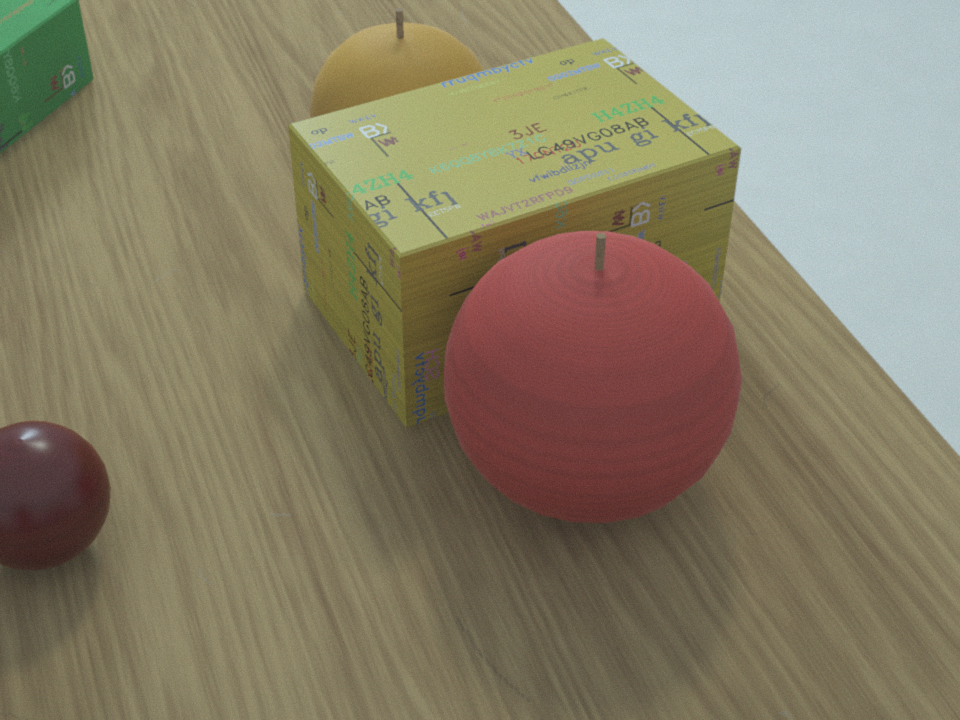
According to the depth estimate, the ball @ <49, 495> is 15 in from the camera.
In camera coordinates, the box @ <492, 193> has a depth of 16 in.
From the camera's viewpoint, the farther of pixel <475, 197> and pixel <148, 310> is pixel <148, 310>.
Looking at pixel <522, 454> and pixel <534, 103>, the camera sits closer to pixel <522, 454>.
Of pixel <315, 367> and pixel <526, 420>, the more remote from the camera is pixel <315, 367>.
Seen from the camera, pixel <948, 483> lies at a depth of 17 in.
